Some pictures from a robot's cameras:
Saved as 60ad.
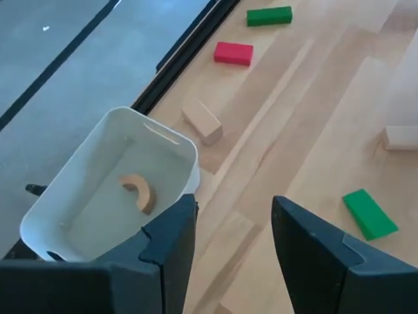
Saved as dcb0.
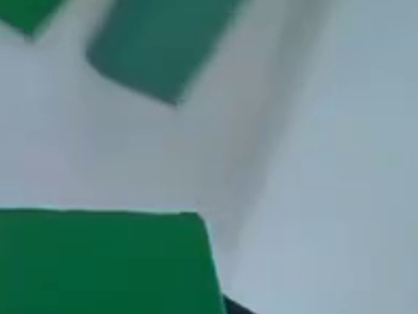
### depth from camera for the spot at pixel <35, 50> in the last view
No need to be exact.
roughly 181 millimeters

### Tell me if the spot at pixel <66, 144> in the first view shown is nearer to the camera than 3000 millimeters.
yes

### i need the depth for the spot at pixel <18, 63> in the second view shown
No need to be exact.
roughly 181 millimeters

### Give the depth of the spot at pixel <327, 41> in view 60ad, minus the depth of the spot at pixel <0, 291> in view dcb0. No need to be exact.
385 millimeters

